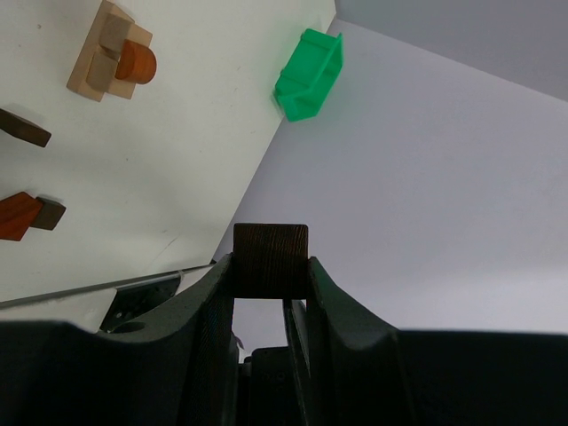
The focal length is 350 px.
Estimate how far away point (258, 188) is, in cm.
89.8
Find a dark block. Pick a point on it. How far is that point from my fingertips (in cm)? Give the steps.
Where the fingertips would meet: pixel (268, 256), depth ≈ 14.9 cm
Dark block: pixel (269, 252), depth ≈ 13.8 cm
Ahead = object depth − fingertip depth = 13.8 − 14.9 = -1.1 cm
Right of the fingertips ≈ 0.1 cm
Down from the fingertips ≈ -0.3 cm
Straight-line distance = √(ahead² + right² + down²) = √((-1.1)² + 0.1² + (-0.3)²) = 1.1 cm
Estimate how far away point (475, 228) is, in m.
0.775
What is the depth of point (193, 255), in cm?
77.1
